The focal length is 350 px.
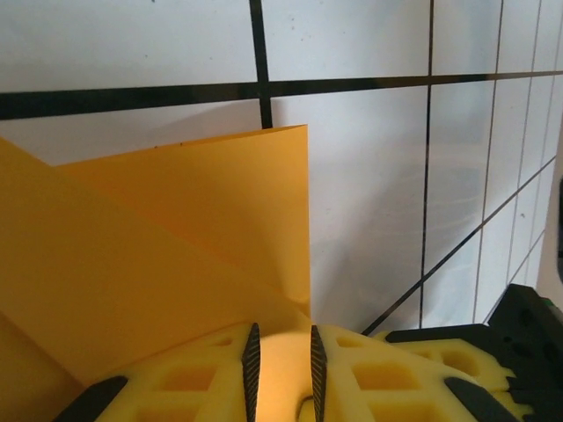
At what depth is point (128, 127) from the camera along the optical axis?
0.067 metres

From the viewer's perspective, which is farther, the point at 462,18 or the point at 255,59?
the point at 462,18

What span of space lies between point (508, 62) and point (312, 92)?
0.675 ft

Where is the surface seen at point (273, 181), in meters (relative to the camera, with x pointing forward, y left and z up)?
(0.092, 0.002, 0.008)

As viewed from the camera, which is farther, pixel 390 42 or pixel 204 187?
pixel 390 42

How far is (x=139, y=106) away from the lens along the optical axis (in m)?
0.067

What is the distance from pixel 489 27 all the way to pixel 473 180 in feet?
0.290

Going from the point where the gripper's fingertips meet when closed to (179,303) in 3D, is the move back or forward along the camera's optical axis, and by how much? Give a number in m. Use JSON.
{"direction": "back", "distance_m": 0.017}

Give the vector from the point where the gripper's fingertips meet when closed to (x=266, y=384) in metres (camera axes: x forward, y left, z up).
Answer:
(0.008, 0.005, -0.016)

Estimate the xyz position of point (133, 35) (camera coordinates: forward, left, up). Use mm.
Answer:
(64, 27, 33)

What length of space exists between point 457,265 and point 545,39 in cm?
23.0

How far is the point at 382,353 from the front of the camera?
7.2 centimetres

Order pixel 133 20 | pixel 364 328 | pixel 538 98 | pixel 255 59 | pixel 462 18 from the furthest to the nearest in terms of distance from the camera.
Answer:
1. pixel 538 98
2. pixel 462 18
3. pixel 364 328
4. pixel 255 59
5. pixel 133 20

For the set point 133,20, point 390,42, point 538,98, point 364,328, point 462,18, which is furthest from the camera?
point 538,98

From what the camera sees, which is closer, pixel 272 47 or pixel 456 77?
pixel 272 47

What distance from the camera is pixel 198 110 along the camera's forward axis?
7.6cm

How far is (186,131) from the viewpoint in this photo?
0.247ft

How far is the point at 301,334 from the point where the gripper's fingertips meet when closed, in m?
0.017

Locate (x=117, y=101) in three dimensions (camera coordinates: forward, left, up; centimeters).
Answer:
(6.4, 3.0, 2.1)

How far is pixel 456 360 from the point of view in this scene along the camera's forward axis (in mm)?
121

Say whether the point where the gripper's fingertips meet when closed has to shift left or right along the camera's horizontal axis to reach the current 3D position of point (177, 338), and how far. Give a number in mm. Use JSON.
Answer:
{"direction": "left", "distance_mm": 24}

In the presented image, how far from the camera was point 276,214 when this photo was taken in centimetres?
9.5

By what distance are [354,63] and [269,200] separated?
0.186ft

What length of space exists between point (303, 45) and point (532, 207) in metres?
0.398

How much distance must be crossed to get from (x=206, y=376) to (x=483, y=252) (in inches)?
10.16

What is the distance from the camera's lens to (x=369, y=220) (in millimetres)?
135

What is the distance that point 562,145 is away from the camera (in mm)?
452
